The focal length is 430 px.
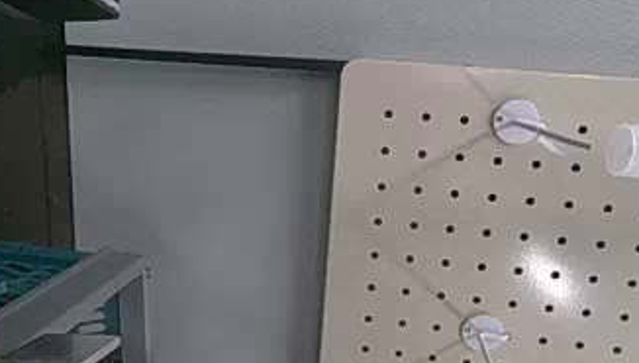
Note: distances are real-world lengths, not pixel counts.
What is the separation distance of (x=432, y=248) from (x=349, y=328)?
0.333 feet

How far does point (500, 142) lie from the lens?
0.322m

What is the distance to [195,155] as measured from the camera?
392 mm

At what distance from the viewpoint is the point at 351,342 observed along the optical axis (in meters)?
0.372

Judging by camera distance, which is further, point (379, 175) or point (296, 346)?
point (296, 346)

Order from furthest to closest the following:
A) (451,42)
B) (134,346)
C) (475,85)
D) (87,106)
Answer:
(87,106) → (451,42) → (475,85) → (134,346)

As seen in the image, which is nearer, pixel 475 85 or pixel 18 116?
pixel 475 85

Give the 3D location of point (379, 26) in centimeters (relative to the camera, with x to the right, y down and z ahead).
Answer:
(4.9, -12.7, 34.8)

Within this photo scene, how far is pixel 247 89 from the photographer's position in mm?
373

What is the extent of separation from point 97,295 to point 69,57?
0.884ft

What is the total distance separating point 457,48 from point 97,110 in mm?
327

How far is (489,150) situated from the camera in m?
0.325

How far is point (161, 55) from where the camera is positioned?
0.359 metres

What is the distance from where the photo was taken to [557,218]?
0.326 meters

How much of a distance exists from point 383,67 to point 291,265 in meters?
0.196

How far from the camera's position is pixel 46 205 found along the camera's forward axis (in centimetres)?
39.5

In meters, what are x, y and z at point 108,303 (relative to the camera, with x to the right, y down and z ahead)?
(-0.141, 0.082, 0.286)

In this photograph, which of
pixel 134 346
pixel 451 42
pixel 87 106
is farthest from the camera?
pixel 87 106

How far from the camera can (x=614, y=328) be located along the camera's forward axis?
0.335m

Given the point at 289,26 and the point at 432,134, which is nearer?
the point at 432,134

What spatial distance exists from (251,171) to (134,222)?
131mm

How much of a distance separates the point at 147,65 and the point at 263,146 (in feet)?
0.418

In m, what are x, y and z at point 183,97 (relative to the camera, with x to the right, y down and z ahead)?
(-0.122, -0.076, 0.384)
